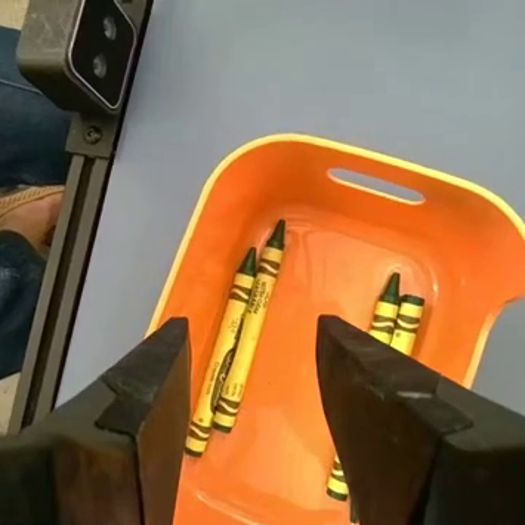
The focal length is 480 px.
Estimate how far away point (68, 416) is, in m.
0.065
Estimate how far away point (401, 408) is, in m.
0.067
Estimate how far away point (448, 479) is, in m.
0.057
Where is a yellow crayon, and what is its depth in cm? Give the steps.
Pixel: (272, 253)
Opposite edges: (221, 429), (282, 220)
Span in pixels = sqrt((282 - 221)^2 + (429 - 220)^2) = 218 px
Actual span: about 9.1 cm
Distance from the camera = focal length * actual span / span in pixels = 480 * 9.1 / 218 = 20.0 cm
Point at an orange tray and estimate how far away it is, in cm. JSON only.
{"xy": [450, 238], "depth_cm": 17.2}
